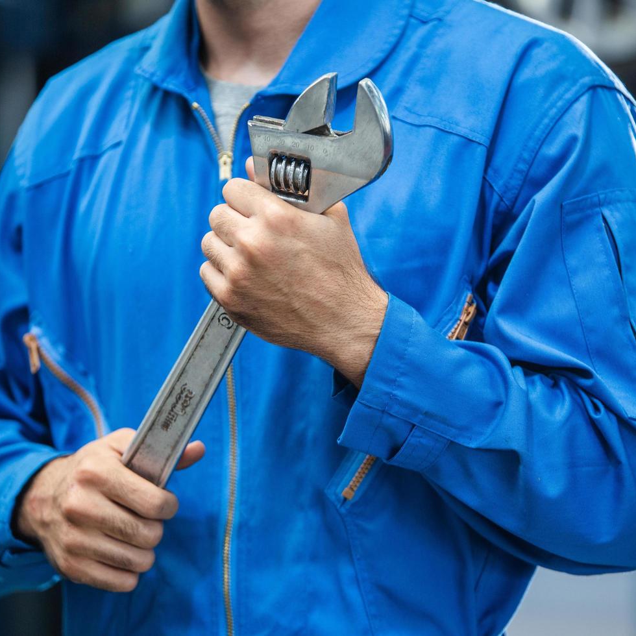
Input: Looking at this photo, what's the depth of the jacket sleeve at (x=556, y=366)? Measure in metres. A rough figure will do.
Output: The jacket sleeve at (x=556, y=366) sits about 1.3 m away.
Input: Could you estimate how far the wrench handle at (x=184, y=396) is from the camera? Measure in metres. A rough figure will do.
Output: The camera is 1.4 m from the wrench handle at (x=184, y=396).
Input: Estimate the camera's range to the jacket zipper at (x=452, y=335). Measure in metres. A rough figure will do.
Output: 1.4 m from the camera.
Input: Point (x=348, y=476): less than 2 m from camera? Answer yes or no.
Output: yes
Input: What depth does the camera see point (x=519, y=250) at? Measure in metres. A rough figure will do.
Output: 1.3 m from the camera.
Input: Depth of point (x=388, y=250) from the viewer? Measure in metres. A rough figure will do.
Output: Approximately 1.4 m.
